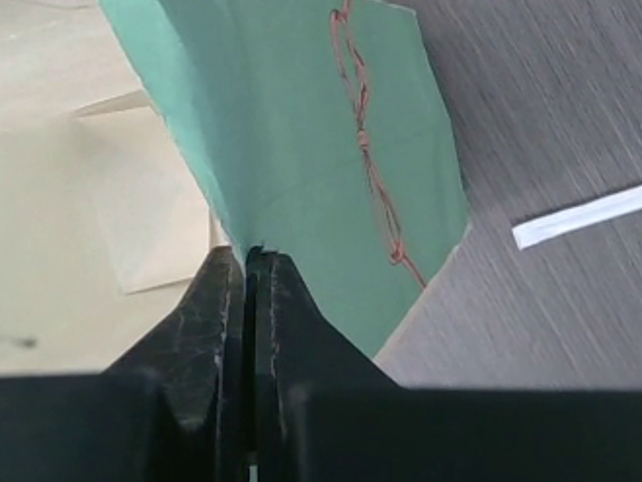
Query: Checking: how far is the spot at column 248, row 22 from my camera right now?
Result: Approx. 6.3 inches
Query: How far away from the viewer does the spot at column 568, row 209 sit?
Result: Approx. 15.9 inches
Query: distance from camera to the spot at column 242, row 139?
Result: Approx. 5.6 inches
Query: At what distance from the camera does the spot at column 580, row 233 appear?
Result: Approx. 16.0 inches
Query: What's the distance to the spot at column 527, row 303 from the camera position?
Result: Approx. 16.4 inches
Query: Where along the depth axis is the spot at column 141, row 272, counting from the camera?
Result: Approx. 15.2 inches
